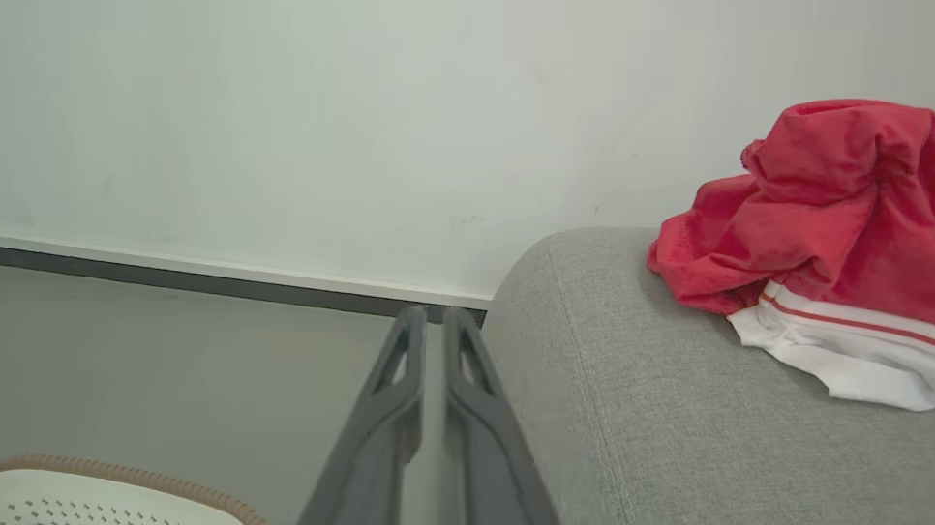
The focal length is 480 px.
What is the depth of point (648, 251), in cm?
41.2
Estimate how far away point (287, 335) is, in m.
0.783
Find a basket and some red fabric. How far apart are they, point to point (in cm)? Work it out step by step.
Basket: pixel (146, 511), depth ≈ 41.3 cm
Red fabric: pixel (878, 214), depth ≈ 26.9 cm
Difference across the image ≈ 56.9 cm
Depth difference = 41.3 - 26.9 = 14.4 cm
Distance = sqrt(difference across the image^2 + depth difference^2) = sqrt(56.9^2 + 14.4^2) = 58.7 cm
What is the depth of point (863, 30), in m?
0.552
